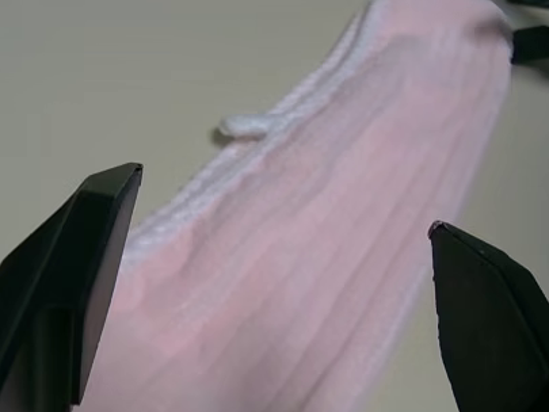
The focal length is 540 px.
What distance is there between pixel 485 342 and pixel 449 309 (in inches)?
0.69

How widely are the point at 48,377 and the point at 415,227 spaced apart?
233 millimetres

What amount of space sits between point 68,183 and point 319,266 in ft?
0.416

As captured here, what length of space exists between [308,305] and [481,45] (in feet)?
0.951

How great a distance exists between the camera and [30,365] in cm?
7.5

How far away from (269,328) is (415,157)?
147 millimetres

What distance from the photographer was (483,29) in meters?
0.436

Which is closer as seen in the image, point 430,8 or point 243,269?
point 243,269

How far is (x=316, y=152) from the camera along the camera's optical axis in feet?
0.983

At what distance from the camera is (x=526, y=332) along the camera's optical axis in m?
0.088

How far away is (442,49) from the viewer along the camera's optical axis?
408 mm

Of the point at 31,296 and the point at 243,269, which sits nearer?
the point at 31,296

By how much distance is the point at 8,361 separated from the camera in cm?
6.8

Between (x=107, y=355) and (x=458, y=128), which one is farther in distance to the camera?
(x=458, y=128)

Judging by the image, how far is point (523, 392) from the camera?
86 mm

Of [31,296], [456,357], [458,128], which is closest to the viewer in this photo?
[31,296]

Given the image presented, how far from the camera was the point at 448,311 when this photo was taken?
118mm

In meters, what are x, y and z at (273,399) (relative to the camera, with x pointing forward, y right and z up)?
(0.214, -0.001, -0.076)

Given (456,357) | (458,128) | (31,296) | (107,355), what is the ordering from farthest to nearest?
1. (458,128)
2. (107,355)
3. (456,357)
4. (31,296)

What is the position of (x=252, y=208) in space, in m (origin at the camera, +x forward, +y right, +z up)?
(0.265, -0.011, -0.001)

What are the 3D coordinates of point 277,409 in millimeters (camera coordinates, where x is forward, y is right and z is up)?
(212, 1, -80)

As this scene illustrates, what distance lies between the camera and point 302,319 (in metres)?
0.239

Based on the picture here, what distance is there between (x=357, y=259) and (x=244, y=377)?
0.084 m
